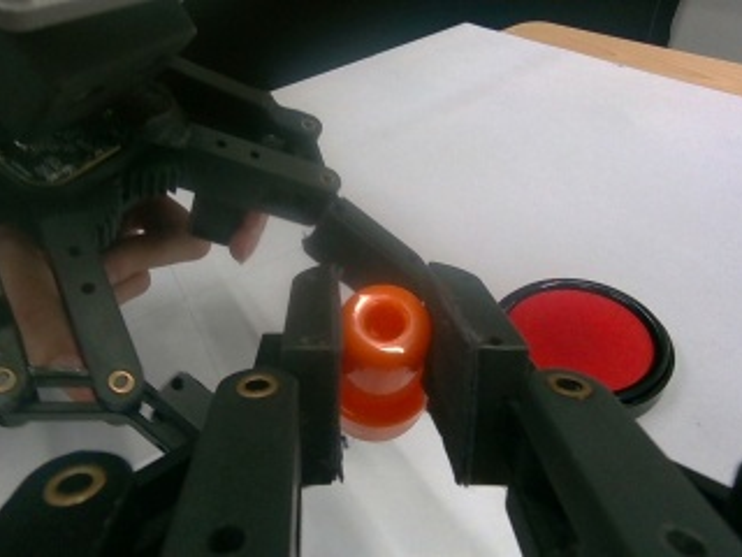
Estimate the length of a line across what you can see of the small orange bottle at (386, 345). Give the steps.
True size ≈ 3.0 cm
Edge pixels: (383, 440), (388, 287)
Size in the image = √((388 − 383)² + (440 − 287)²) = 153 px
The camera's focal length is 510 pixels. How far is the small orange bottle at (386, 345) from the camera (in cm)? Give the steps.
Depth = focal length × true size / size in the image = 510 × 3.0 / 153 = 10.0 cm
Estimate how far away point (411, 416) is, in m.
0.097
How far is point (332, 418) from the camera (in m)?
0.074
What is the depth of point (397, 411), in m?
0.096
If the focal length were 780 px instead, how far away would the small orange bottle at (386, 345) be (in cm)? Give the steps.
Depth = focal length × true size / size in the image = 780 × 3.0 / 153 = 15.3 cm
